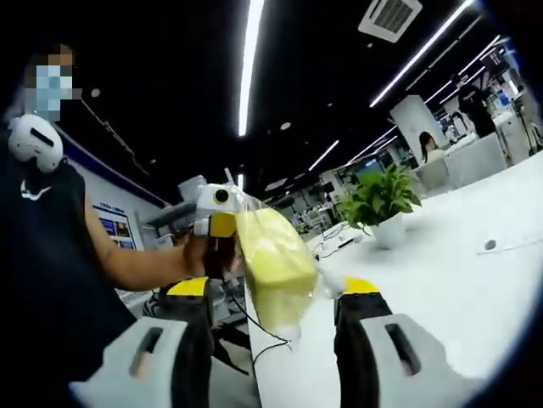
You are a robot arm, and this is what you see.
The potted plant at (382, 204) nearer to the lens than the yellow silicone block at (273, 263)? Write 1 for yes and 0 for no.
0
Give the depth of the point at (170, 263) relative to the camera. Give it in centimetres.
I'd estimate 29.0 centimetres.
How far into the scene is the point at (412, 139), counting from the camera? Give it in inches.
It's 136.0 inches away.
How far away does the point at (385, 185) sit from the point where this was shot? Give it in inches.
About 22.5 inches.
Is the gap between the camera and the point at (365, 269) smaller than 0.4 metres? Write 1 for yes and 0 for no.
0
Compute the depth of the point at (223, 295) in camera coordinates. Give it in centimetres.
About 243.4 centimetres.
